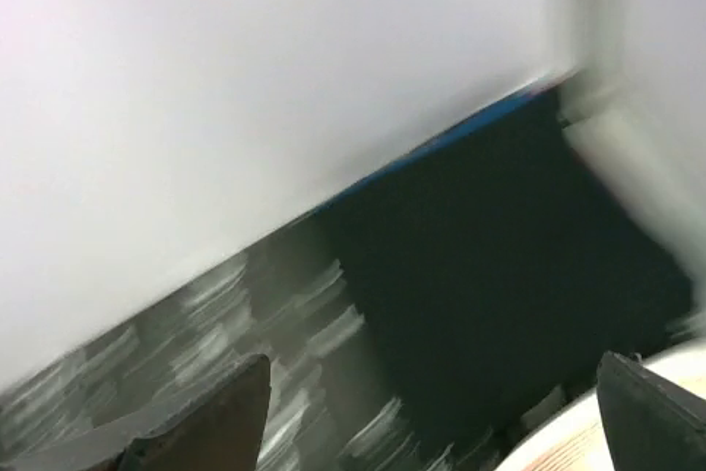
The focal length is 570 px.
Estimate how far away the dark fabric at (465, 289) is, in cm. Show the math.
Real span ~ 23.5 cm
Endpoints: (375, 336), (622, 210)
Span in pixels = sqrt((622 - 375)**2 + (336 - 210)**2) = 277 px
Distance from the camera = focal length * real span / span in pixels = 570 * 23.5 / 277 = 48.4 cm
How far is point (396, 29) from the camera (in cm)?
44.9
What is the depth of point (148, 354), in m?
0.571
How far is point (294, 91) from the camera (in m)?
0.454
